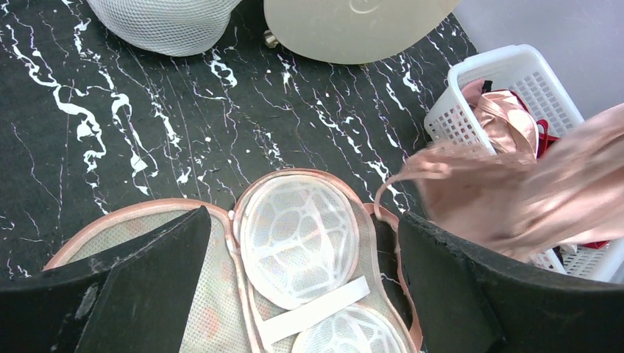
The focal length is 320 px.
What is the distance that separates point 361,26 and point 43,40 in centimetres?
35.8

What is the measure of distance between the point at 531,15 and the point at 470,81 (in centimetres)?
25.7

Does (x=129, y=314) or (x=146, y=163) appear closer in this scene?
(x=129, y=314)

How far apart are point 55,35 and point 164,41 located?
11.7cm

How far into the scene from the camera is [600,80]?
1.851 ft

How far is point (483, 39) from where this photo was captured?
681 mm

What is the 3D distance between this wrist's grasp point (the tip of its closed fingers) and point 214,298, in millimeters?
210

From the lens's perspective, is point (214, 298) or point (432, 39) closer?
point (214, 298)

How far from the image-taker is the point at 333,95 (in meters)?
0.47

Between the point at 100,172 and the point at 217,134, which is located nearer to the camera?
the point at 100,172

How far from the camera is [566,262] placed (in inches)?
18.10

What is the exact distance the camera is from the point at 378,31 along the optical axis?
0.41 meters

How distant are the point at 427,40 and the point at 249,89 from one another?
38.7 cm

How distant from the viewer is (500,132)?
0.46 metres

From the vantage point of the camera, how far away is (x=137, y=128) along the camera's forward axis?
1.132ft

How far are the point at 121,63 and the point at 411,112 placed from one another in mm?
418

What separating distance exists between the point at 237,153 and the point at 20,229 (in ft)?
0.70

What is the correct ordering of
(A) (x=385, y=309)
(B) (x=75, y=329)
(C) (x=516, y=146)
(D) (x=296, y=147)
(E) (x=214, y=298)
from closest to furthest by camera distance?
(B) (x=75, y=329) → (E) (x=214, y=298) → (A) (x=385, y=309) → (D) (x=296, y=147) → (C) (x=516, y=146)

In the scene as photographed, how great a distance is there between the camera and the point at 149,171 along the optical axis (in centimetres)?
33.6

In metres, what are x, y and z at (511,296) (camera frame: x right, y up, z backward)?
(0.042, -0.024, -0.065)

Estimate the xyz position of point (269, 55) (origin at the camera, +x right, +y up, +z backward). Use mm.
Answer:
(-51, 174, -445)

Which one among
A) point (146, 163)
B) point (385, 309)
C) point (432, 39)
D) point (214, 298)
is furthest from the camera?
point (432, 39)

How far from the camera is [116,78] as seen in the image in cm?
35.3

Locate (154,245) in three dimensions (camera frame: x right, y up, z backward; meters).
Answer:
(-0.047, -0.021, -0.099)

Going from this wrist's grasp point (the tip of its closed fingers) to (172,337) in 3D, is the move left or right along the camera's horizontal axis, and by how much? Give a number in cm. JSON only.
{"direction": "left", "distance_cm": 4.5}

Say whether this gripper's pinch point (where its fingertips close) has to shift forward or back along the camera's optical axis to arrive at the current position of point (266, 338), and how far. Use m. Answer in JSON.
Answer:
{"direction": "forward", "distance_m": 0.160}

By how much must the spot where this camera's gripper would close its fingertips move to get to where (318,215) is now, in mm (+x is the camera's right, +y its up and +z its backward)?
(16, -24, -238)
